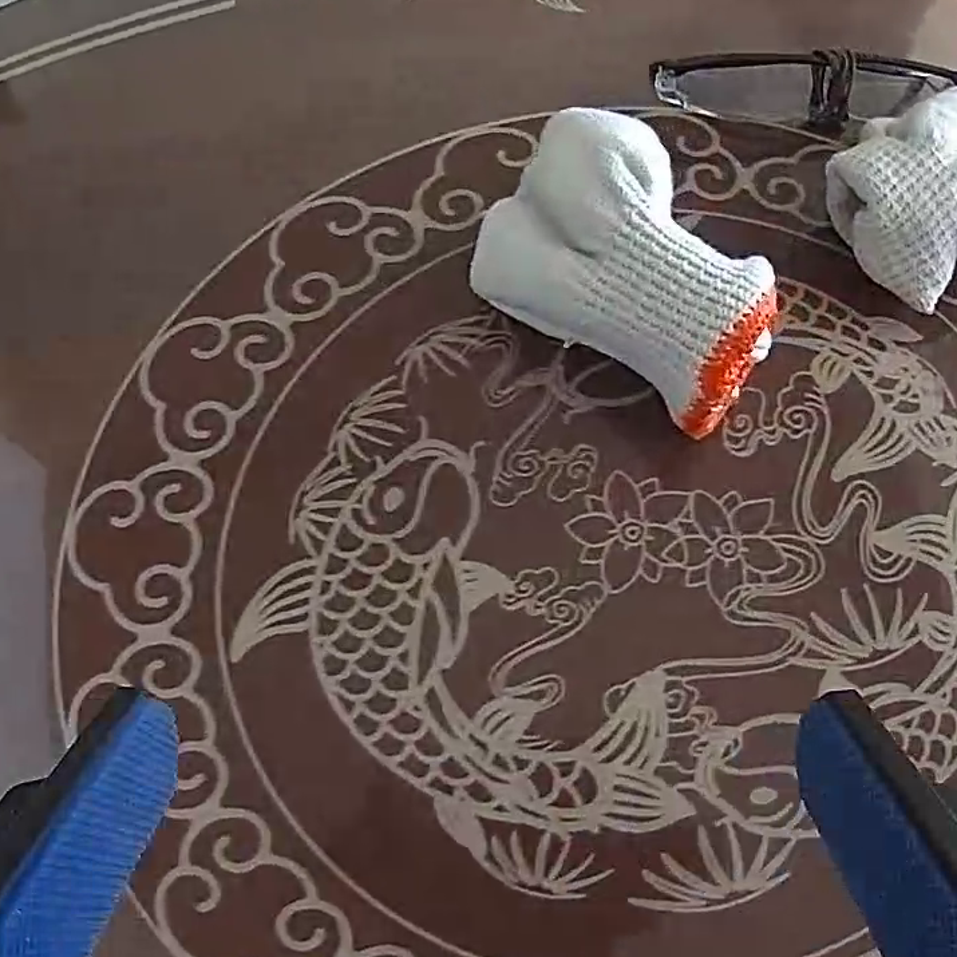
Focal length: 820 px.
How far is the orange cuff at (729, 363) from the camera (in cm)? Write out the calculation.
Actual size ≈ 4.4 cm
Opposite edges: (687, 433), (773, 291)
Apparent size = √((773 - 687)² + (433 - 291)²) = 166 px
Depth = focal length · actual size / apparent size = 820 · 4.4 / 166 = 21.7 cm
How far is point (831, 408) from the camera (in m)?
0.230
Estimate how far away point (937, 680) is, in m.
0.198
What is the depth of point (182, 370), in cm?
24.7
